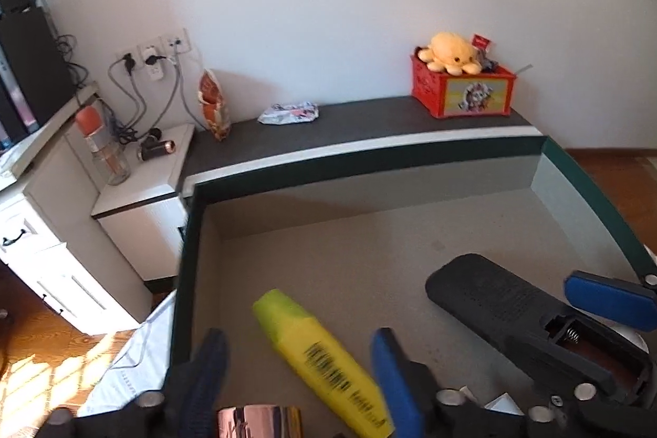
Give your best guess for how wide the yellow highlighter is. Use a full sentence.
The real width of the yellow highlighter is roughly 1.0 in.
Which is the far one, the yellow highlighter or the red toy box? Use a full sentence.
Comparing the yellow highlighter with the red toy box, the object at greater depth is the red toy box.
